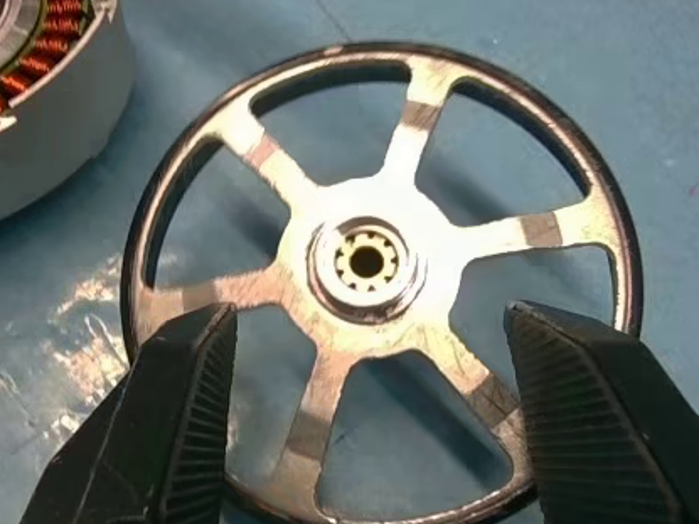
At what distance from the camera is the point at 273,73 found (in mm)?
120

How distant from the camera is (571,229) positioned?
0.11 meters

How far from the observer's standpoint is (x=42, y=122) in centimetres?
12.0

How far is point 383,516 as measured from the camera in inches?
4.60

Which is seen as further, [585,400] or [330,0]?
[330,0]

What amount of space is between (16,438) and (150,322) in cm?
3.7

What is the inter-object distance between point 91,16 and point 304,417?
0.10m

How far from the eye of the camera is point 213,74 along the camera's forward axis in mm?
169

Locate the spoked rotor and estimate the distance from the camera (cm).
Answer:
[381, 277], 11.0 cm

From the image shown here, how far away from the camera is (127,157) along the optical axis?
152mm

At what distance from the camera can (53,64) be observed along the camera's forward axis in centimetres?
12.9

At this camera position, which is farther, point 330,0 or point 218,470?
point 330,0

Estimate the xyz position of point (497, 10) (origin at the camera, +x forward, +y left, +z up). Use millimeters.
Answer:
(195, -43, 73)

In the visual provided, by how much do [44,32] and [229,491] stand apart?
99mm

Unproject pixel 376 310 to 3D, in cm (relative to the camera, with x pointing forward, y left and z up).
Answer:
(10.9, -0.4, -0.8)

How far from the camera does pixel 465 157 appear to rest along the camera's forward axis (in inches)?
6.56

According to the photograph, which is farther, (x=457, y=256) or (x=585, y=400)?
(x=457, y=256)

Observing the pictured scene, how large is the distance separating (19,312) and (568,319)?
104 mm
